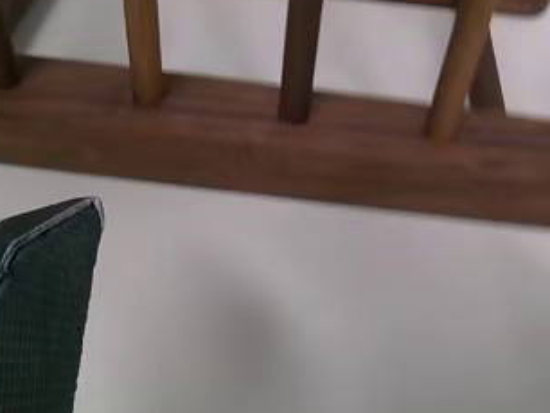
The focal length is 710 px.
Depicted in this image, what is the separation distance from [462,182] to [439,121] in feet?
0.05

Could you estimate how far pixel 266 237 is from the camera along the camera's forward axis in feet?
0.58

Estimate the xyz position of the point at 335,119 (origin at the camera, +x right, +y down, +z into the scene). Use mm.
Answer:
(15, -22, 180)

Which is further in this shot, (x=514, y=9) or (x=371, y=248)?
(x=514, y=9)

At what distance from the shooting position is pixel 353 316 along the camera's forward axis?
0.16 meters

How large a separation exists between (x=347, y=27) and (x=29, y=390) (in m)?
0.19

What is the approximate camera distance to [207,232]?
0.579 ft

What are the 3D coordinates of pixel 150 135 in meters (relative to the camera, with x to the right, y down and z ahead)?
(-0.031, -0.018, 0.178)

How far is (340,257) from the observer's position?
173 millimetres

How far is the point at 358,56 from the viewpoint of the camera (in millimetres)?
229

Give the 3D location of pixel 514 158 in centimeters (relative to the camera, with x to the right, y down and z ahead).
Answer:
(5.9, -1.2, 17.4)

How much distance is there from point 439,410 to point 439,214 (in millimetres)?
54

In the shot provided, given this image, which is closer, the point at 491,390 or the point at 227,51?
the point at 491,390

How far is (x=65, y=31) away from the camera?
8.88 inches

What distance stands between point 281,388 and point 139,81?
3.21 inches

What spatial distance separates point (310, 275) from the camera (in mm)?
169

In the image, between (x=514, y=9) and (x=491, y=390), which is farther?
(x=514, y=9)

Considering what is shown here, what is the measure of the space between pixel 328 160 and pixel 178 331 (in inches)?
2.14

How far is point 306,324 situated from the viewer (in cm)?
16.0

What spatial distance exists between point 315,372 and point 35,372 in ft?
0.28

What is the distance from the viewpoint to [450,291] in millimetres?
166
